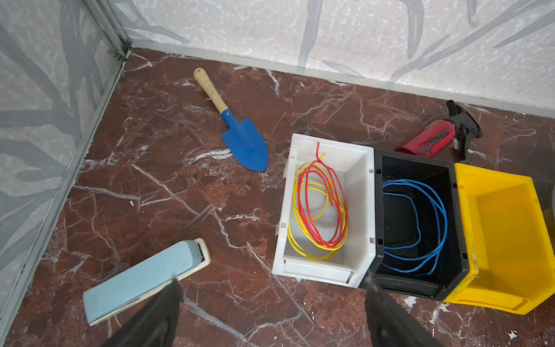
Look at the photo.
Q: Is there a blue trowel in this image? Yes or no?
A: yes
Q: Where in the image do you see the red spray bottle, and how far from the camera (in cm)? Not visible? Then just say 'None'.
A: 431,142, 37.0 centimetres
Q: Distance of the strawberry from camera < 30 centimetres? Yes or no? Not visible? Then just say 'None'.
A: None
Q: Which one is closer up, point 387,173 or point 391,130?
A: point 387,173
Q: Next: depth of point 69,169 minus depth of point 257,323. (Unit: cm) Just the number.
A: 8.1
